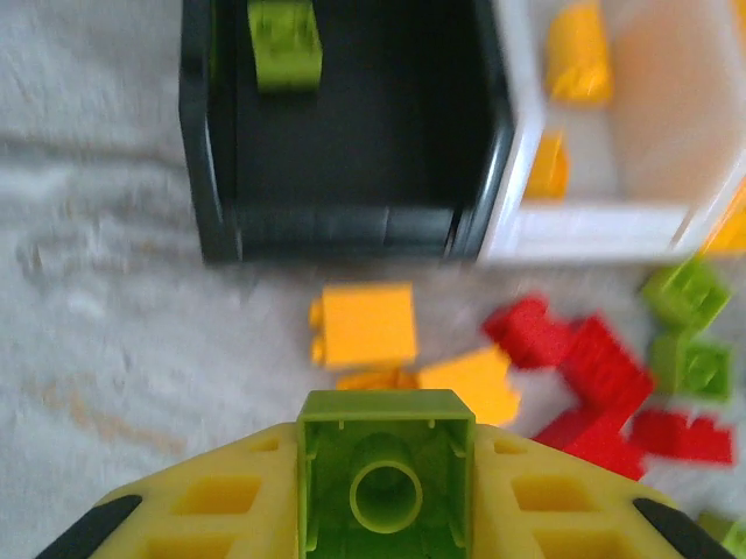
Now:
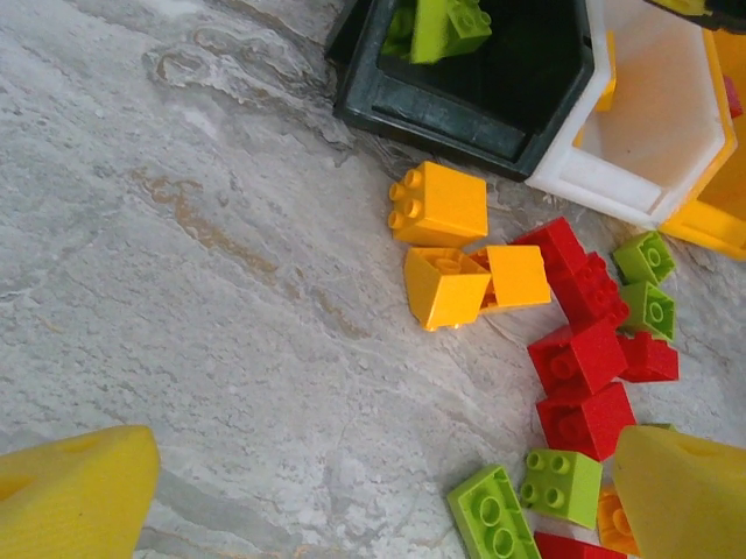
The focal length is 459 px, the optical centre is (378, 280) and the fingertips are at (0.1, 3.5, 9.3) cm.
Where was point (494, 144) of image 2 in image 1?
[418, 234]
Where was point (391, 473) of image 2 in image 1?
out of view
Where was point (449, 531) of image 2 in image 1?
out of view
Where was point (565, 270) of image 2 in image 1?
[543, 360]
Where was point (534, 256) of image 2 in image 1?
[483, 367]
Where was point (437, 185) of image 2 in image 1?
[338, 319]
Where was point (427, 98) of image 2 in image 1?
[304, 217]
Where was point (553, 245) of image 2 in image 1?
[518, 336]
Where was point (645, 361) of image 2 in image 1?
[679, 452]
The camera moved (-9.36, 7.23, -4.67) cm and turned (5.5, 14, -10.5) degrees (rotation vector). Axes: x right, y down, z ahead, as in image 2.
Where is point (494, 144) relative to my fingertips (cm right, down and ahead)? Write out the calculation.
Same point in image 1: (418, 234)
Lens distortion: small
Corrected for the turn = (418, 234) rotated by (-5.5, -14, 10.5) degrees = (309, 276)
Disparity in x = 309 - 494 = -185 px
Pixels from centre = 309 - 378 = -69 px
Depth = (focal length * move right - pixels from centre * move ahead) / disparity = (459 * (-9.36) - (-69) * (-4.67)) / (-185) = (-4296.24 - 322.23) / (-185) = -4618.47 / (-185) = 25.0 cm
Right of the camera = (x - centre x) * depth / focal length = (494 - 378) * 25.0 / 459 = 6.3 cm
Down from the camera = (y - centre y) * depth / focal length = (144 - 280) * 25.0 / 459 = -7.4 cm
Offset = (right, down, depth) - fingertips = (6.3, -7.4, 25.0) - (0.1, 3.5, 9.3) = (6.2, -10.9, 15.7) cm
Between the fingers? no
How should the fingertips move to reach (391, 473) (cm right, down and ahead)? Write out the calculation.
Same point in image 1: out of view, so can't triangulate
Estimated depth: about 21.1 cm
Right of the camera = (x - centre x) * depth / focal length = (391 - 378) * 21.1 / 459 = 0.6 cm
Down from the camera = (y - centre y) * depth / focal length = (473 - 280) * 21.1 / 459 = 8.9 cm
Offset = (right, down, depth) - fingertips = (0.6, 8.9, 21.1) - (0.1, 3.5, 9.3) = (0.5, 5.4, 11.8) cm
Between the fingers? no
